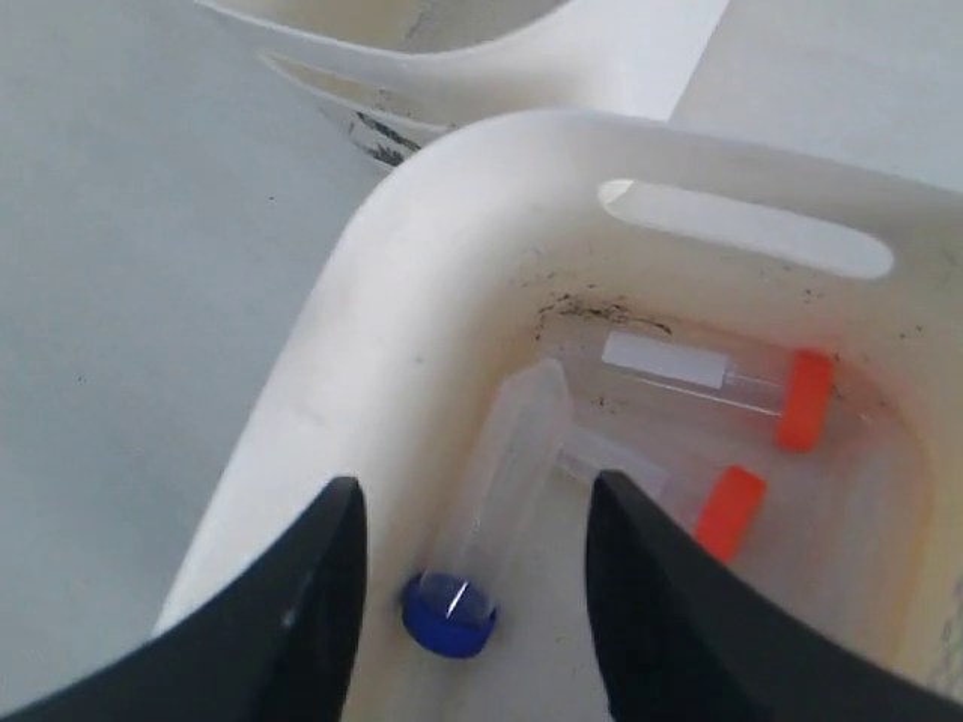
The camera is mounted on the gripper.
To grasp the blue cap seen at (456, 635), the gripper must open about 1.4 in.
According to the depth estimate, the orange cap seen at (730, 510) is 10.2 in from the camera.
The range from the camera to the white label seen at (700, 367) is 11.2 in.
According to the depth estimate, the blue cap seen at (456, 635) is 10.8 in from the camera.
